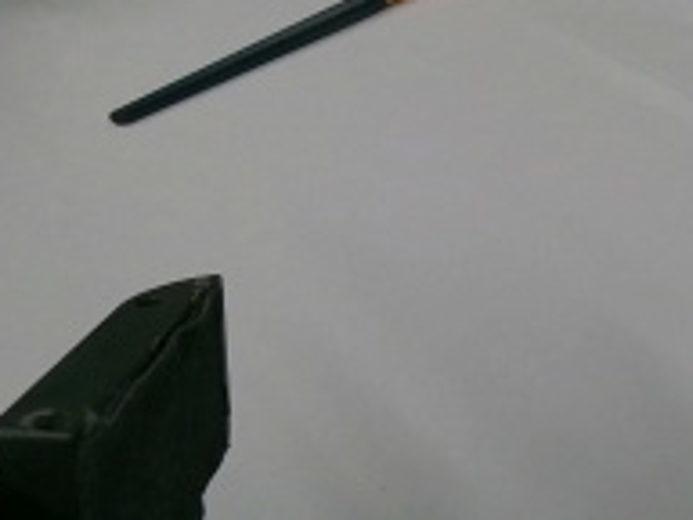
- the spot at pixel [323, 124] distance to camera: 25.7 cm
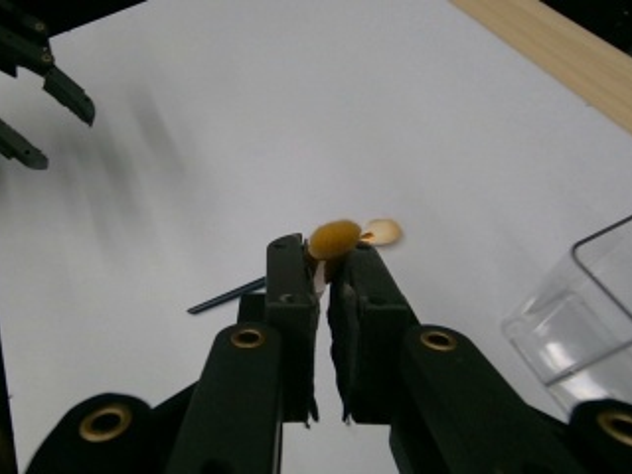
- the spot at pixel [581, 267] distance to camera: 19.5 cm
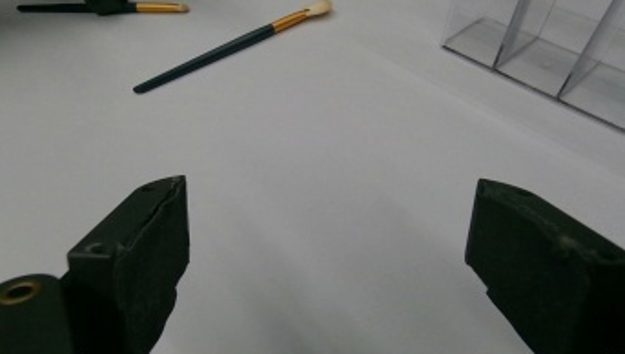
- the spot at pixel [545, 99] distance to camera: 24.2 cm
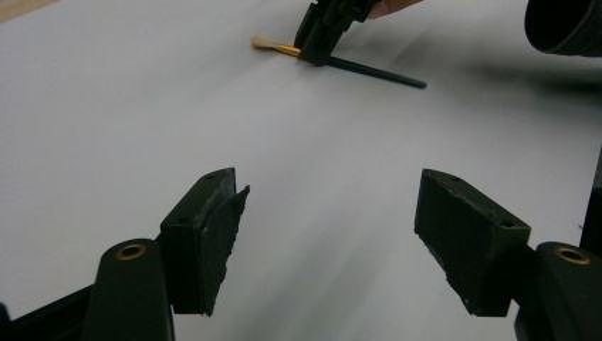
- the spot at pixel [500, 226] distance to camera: 6.9 cm
